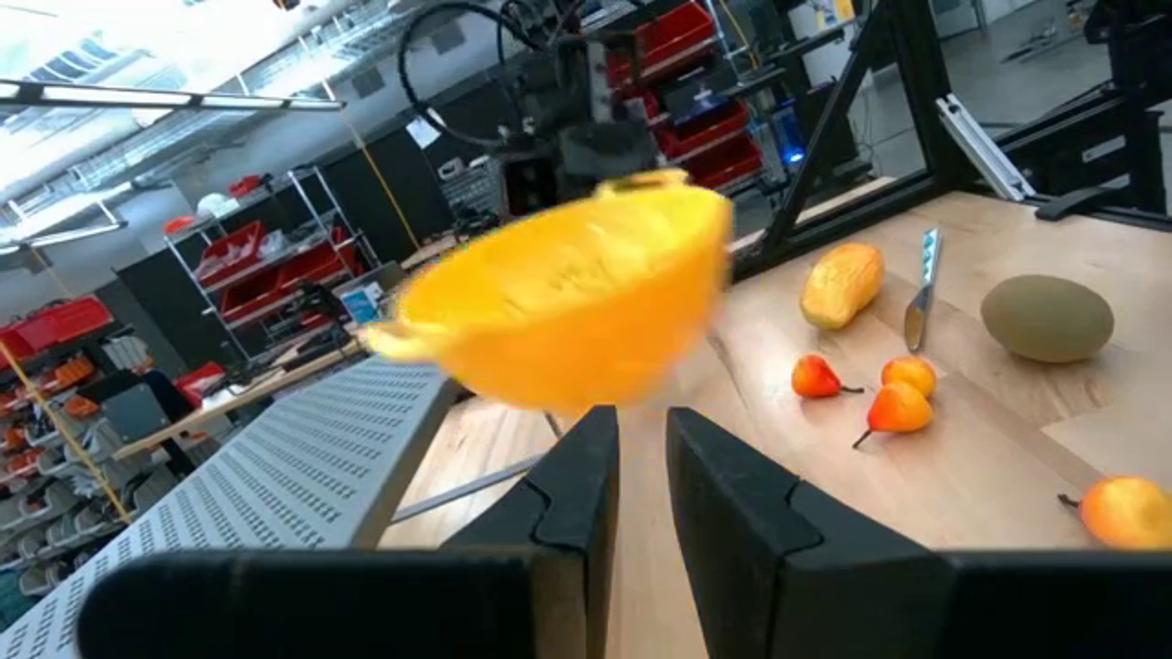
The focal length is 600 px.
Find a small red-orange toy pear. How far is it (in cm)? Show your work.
Pixel: (901, 410)
Endpoints: (881, 389), (892, 431)
Size in pixels = sqrt((892 - 881)^2 + (431 - 389)^2) = 43 px
True size ≈ 2.6 cm
Depth = focal length * true size / size in pixels = 600 * 2.6 / 43 = 36.3 cm
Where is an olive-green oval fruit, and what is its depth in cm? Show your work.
Pixel: (1048, 317)
Endpoints: (1047, 277), (1047, 361)
Size in pixels = 361 - 277 = 84 px
True size ≈ 5.3 cm
Depth = focal length * true size / size in pixels = 600 * 5.3 / 84 = 37.9 cm
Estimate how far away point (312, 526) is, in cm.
24.4
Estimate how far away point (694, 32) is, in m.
4.21
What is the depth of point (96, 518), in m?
2.59
